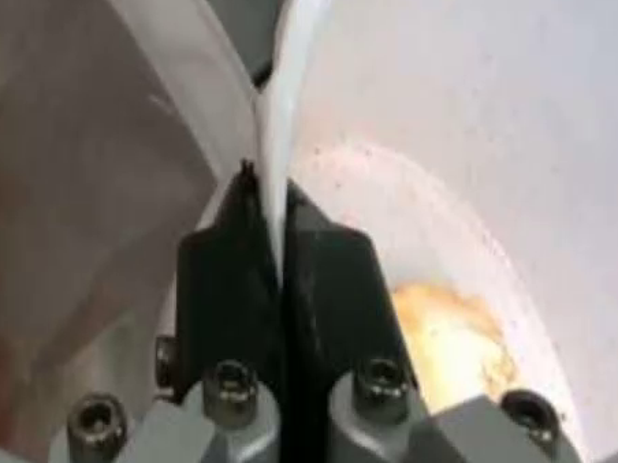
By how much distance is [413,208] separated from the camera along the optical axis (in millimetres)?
216

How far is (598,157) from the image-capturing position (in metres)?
0.220

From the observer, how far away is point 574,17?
0.658ft

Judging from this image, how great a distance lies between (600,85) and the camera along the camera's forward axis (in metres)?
0.210

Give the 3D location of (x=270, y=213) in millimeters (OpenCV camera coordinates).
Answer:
(-8, -3, 122)

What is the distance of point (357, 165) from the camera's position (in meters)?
0.206

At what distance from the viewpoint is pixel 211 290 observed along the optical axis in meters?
0.107

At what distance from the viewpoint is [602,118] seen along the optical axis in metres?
0.215

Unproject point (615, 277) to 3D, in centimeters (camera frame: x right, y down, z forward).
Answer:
(9.7, 1.1, 23.1)

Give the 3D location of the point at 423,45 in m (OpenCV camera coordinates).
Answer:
(0.032, -0.040, 0.197)

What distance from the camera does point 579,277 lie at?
0.234 m

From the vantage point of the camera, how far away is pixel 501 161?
0.727ft
